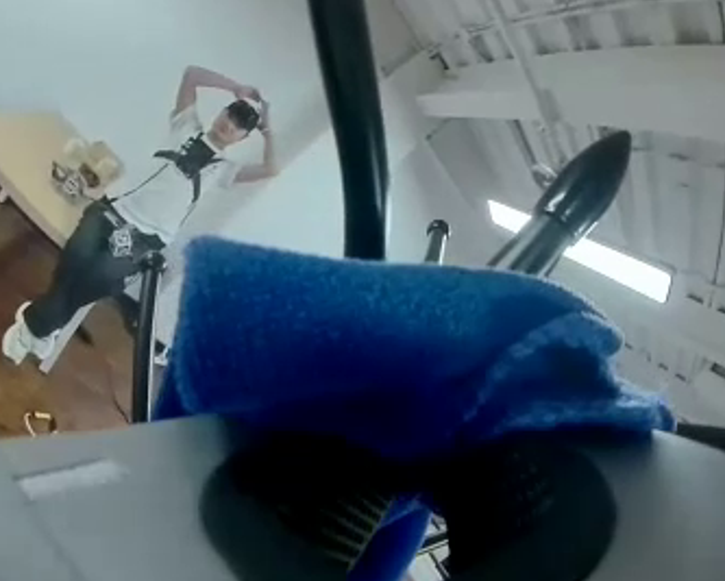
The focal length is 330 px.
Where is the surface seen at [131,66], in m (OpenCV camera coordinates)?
(-1.594, -1.351, 1.665)

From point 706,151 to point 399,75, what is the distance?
1981mm

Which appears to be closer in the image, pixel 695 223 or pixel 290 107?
pixel 695 223

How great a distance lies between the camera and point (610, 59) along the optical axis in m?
0.849

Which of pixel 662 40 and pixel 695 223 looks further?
pixel 695 223

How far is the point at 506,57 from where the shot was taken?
4.846 feet

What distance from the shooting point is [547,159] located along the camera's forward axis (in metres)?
1.965

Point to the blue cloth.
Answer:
(375, 342)

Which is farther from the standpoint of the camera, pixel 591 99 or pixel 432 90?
pixel 432 90

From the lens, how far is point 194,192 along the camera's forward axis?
2.190 m

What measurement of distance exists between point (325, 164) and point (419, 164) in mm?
861

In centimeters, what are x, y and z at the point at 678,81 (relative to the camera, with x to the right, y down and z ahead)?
(99.2, -61.9, 60.4)

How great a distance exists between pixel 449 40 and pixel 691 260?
7.113 ft

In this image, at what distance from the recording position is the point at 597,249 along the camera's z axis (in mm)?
1294

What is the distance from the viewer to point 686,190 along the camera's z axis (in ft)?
3.662

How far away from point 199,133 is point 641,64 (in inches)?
98.92

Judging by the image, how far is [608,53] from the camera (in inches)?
34.49

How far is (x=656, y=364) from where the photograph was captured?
296.7cm
